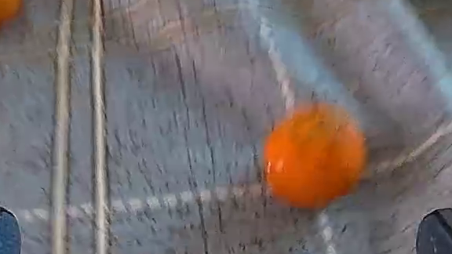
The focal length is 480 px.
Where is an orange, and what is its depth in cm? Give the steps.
Position in the image: (315, 153)
Endpoints: (315, 103), (315, 208)
Span in the image = 208 - 103 = 105 px
Actual span ≈ 3.2 cm
Distance = focal length × actual span / span in the image = 480 × 3.2 / 105 = 14.6 cm
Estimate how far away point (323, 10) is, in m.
0.199
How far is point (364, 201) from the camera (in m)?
0.148
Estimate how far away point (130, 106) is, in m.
0.178
